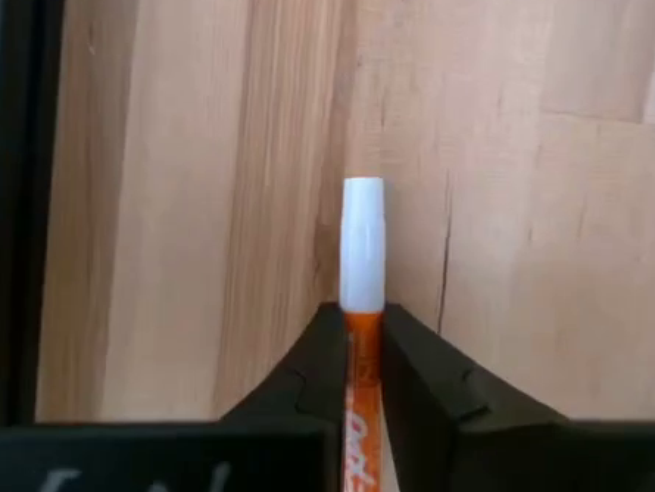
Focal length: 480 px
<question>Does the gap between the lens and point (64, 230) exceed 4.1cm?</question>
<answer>Yes</answer>
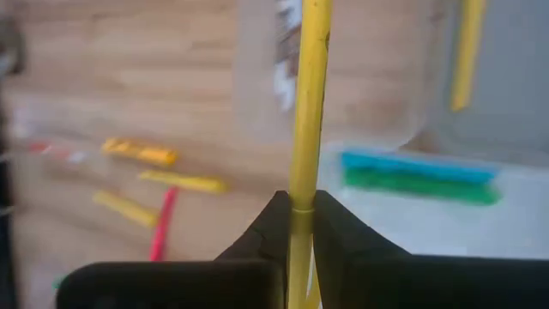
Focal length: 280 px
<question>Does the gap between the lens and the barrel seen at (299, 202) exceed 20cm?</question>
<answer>No</answer>
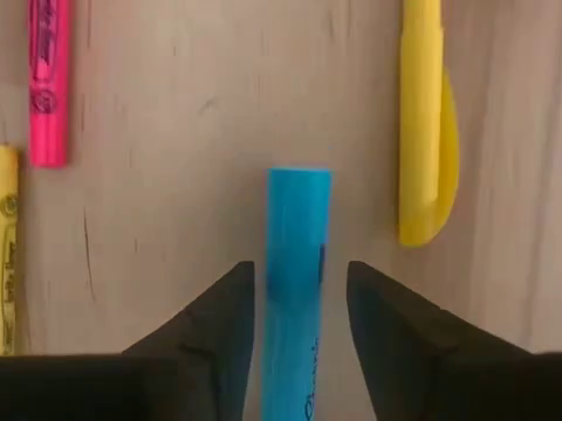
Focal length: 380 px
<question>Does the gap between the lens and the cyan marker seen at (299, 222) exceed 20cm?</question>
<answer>No</answer>
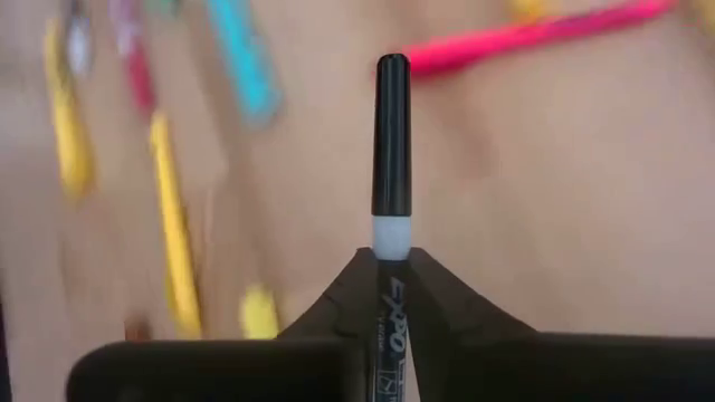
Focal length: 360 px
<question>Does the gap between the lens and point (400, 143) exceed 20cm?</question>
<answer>No</answer>
